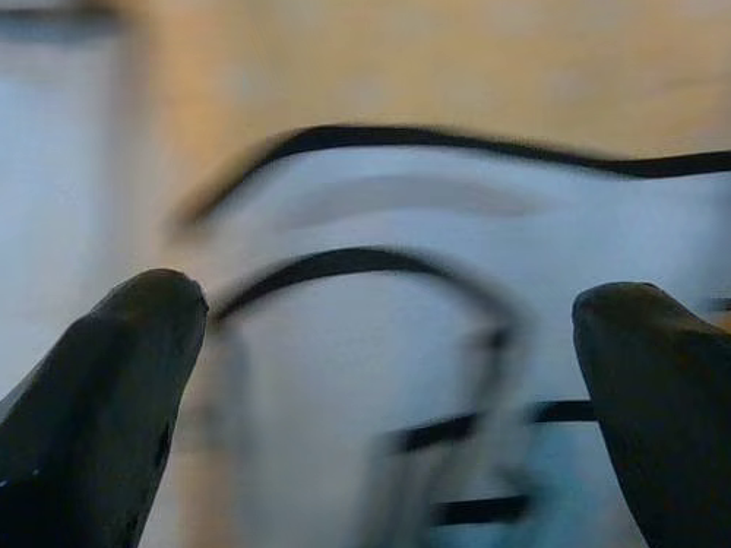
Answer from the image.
The spot at pixel x=665, y=526 appears at a camera distance of 0.080 m.
The estimated depth of the spot at pixel x=698, y=409 from the camera is 0.071 m.
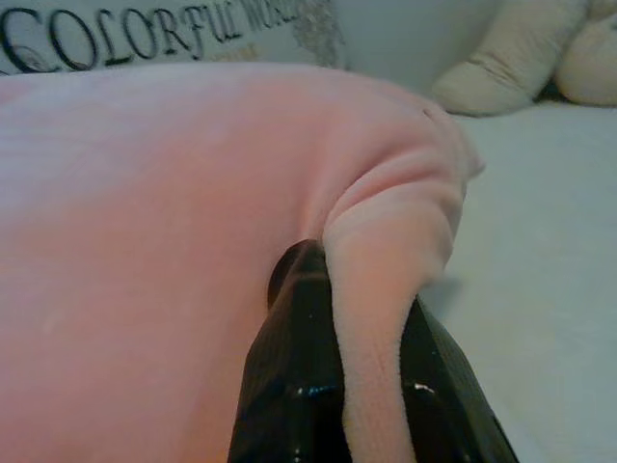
The spot at pixel x=220, y=264 appears at a camera distance of 0.099 m.
The estimated depth of the spot at pixel x=469, y=103 from the camera is 0.892 m.
